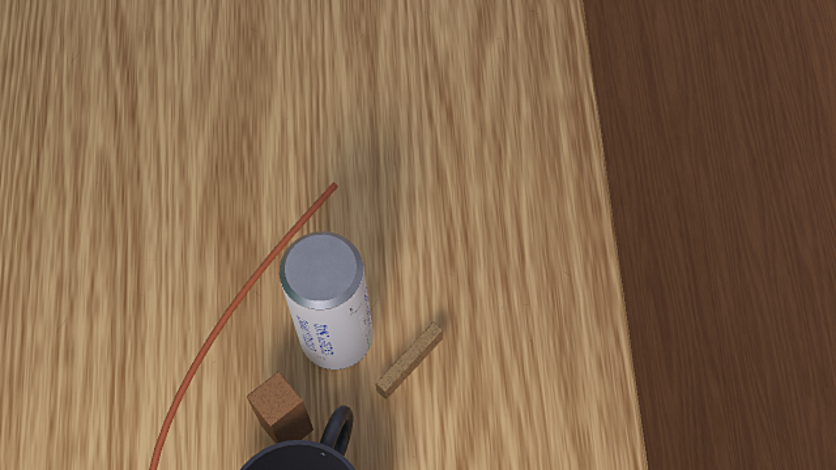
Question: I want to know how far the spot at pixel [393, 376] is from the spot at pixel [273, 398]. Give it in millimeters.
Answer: 98 mm

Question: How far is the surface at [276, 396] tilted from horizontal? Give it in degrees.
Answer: 0 deg

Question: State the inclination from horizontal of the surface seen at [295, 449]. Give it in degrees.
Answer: 89 deg

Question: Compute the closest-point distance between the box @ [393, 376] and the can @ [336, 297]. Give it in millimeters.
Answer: 23 mm

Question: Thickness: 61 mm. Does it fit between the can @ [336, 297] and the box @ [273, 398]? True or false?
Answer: false

